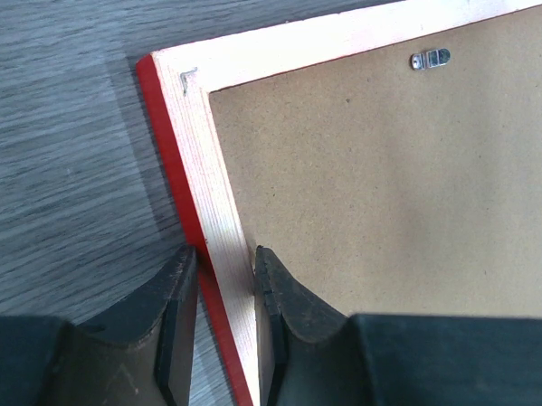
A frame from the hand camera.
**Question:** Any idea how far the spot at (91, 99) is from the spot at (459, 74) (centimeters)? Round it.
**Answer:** 18 centimeters

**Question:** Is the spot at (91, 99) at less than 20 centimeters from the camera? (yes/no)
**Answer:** yes

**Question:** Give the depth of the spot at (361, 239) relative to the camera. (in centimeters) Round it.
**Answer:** 19 centimeters

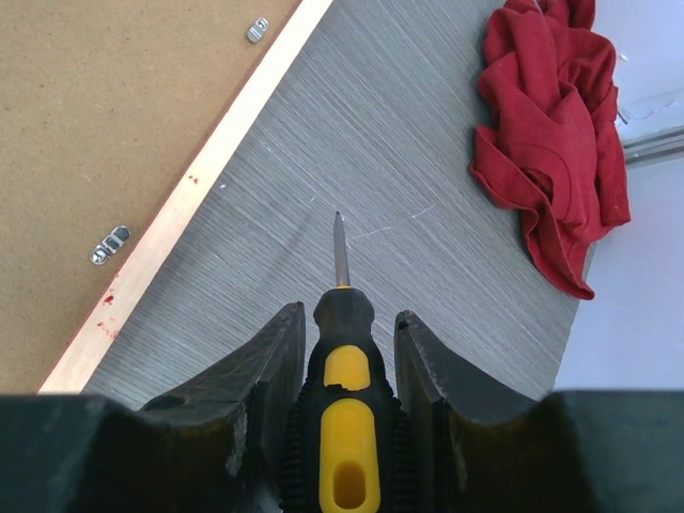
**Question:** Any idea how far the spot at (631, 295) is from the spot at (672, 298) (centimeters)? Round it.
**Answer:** 4 centimeters

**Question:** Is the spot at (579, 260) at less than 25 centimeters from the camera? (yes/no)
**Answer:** no

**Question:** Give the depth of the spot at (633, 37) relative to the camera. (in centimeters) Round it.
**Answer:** 51 centimeters

